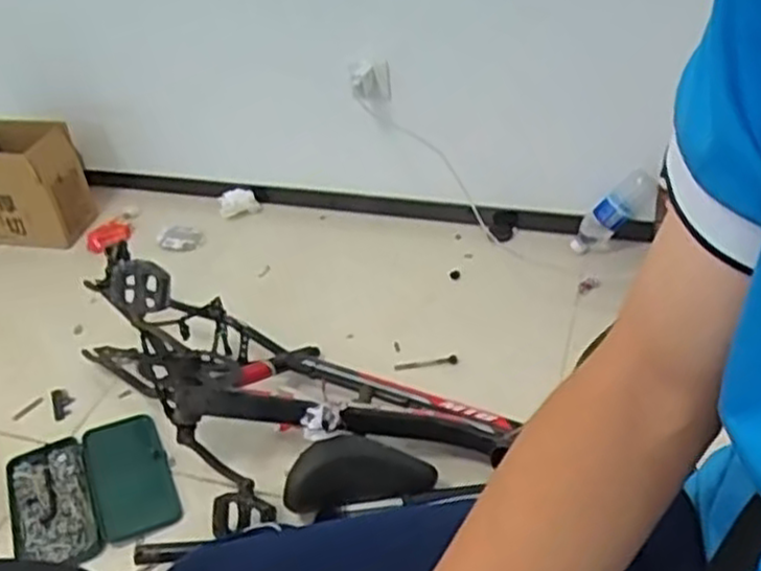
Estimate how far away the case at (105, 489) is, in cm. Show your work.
Edges: (11, 523), (171, 470)
Actual size ≈ 27.6 cm
Size in the image = √((171 - 11)² + (523 - 470)²) = 169 px
Focal length ≈ 770 px
Distance from the camera = focal length × actual size / size in the image = 770 × 27.6 / 169 = 125.8 cm
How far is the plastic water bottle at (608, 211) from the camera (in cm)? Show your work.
Edges: (572, 249), (652, 177)
Actual size ≈ 22.5 cm
Size in the image = √((652 - 572)² + (249 - 177)²) = 108 px
Distance from the camera = focal length × actual size / size in the image = 770 × 22.5 / 108 = 160.4 cm
